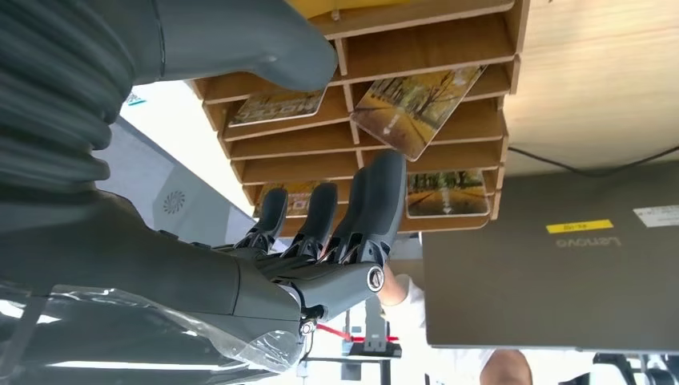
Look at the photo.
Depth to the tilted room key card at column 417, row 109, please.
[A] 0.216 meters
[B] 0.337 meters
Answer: A
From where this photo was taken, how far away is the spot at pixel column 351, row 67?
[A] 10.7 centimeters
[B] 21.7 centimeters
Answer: B
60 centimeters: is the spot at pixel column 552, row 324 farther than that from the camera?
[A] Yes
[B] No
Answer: B
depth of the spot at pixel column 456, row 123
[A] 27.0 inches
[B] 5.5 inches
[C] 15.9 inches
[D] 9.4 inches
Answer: D
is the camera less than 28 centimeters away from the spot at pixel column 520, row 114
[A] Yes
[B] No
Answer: B
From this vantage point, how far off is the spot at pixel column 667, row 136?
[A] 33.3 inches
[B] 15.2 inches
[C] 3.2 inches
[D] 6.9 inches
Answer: B
